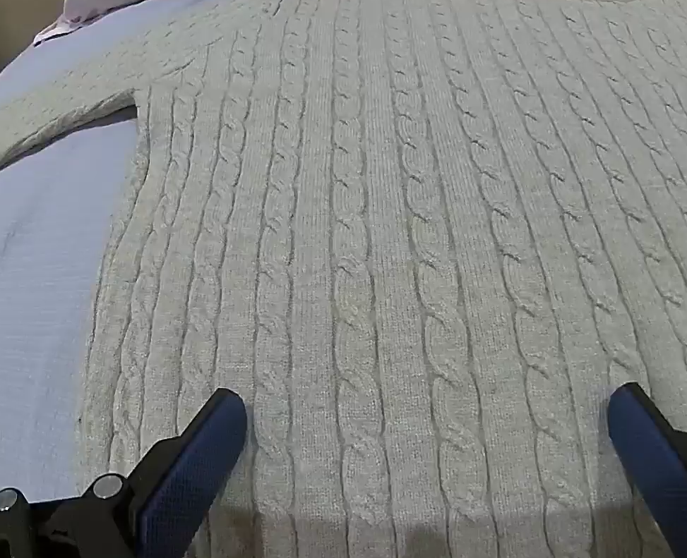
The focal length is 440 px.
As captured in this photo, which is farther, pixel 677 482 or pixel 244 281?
pixel 244 281

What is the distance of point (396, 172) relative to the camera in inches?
6.13

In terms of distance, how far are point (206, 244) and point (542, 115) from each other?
14.6 cm

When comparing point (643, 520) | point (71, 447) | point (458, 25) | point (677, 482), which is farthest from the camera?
point (458, 25)

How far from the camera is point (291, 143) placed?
0.173 m

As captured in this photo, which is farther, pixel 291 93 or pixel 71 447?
pixel 291 93

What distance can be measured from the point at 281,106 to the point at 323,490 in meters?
0.160

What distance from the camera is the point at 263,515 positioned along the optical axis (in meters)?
0.105

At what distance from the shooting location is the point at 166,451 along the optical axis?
0.088 meters

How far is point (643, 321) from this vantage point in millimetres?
109

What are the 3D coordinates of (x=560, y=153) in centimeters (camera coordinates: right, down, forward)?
(8.4, -5.0, 15.0)

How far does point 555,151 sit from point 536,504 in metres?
0.129

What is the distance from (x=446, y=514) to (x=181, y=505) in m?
0.064

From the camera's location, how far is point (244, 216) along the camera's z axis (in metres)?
0.156

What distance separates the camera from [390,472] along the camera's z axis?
0.105 meters

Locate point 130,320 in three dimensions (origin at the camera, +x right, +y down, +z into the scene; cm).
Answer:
(-7.6, 1.4, 14.1)

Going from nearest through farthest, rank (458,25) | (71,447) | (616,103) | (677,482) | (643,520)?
(677,482)
(643,520)
(71,447)
(616,103)
(458,25)

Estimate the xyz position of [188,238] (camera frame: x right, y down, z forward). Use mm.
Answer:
(-58, -14, 154)

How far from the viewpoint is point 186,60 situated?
0.757ft

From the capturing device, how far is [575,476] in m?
0.094

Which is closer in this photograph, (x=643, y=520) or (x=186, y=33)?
(x=643, y=520)

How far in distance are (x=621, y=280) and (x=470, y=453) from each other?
0.241ft

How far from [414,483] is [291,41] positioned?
23.2 cm
